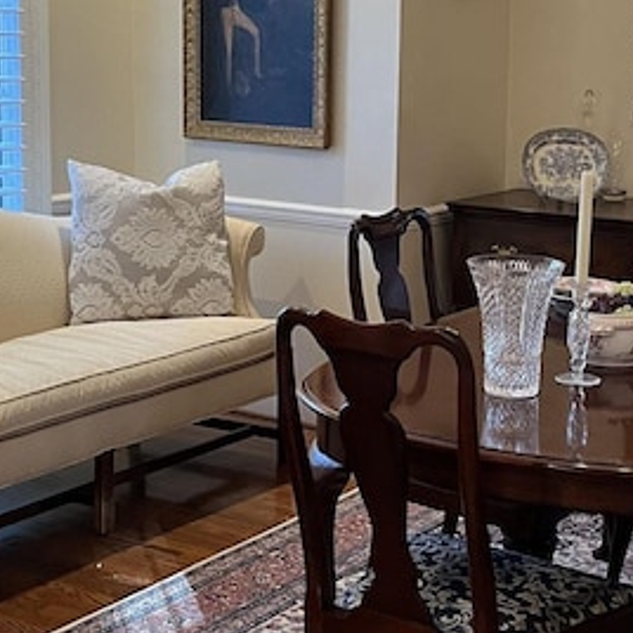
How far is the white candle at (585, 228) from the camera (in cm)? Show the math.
Opposite edges: (588, 169), (580, 286)
Actual size ~ 23.0 cm
Apparent size = sqrt((588 - 580)**2 + (286 - 169)**2) = 117 px
Focal length ~ 1470 px
Distance = focal length * actual size / apparent size = 1470 * 23.0 / 117 = 289.0 cm
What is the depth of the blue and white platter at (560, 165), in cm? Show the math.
Opposite edges: (521, 165), (609, 165)
Actual size ~ 31.3 cm
Apparent size = 609 - 521 = 88 px
Distance = focal length * actual size / apparent size = 1470 * 31.3 / 88 = 522.9 cm
